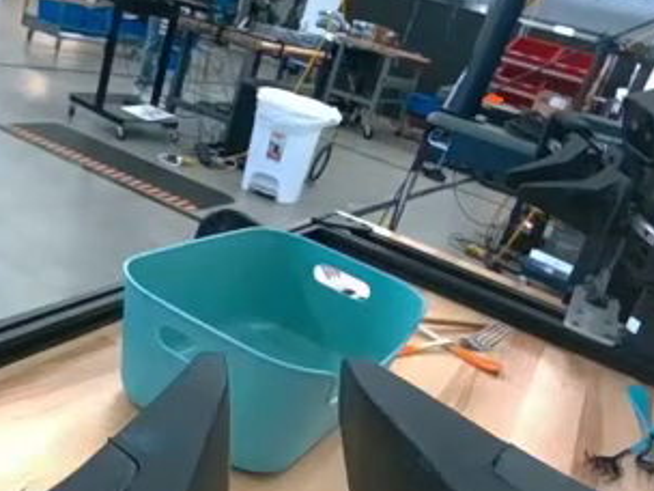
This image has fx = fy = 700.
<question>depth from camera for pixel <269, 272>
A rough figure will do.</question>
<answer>Approx. 55cm.</answer>
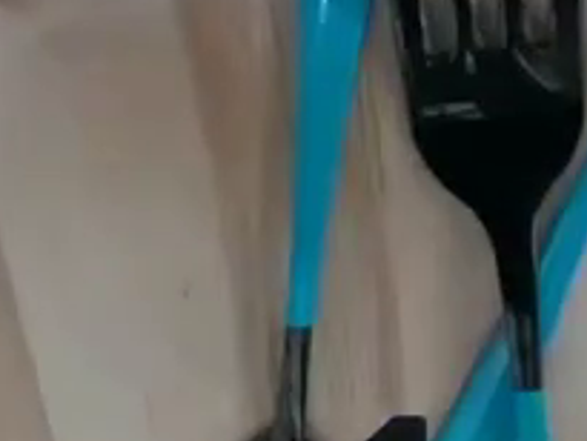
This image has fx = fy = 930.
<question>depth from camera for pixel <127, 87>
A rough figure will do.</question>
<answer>Approx. 14cm.</answer>
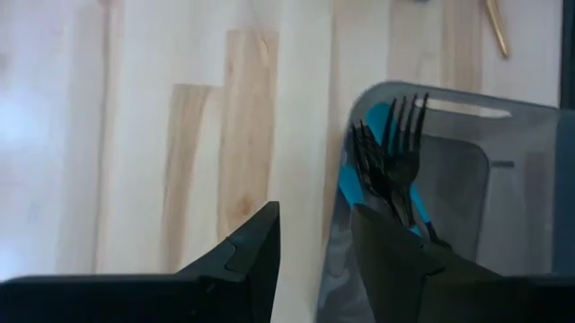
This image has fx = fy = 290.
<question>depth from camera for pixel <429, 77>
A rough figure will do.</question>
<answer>Approx. 24cm.</answer>
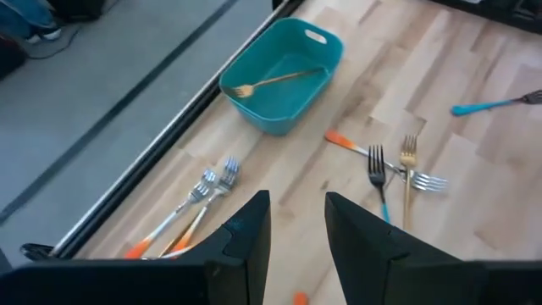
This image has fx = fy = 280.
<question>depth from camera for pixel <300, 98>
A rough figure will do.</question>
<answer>Approx. 53cm.</answer>
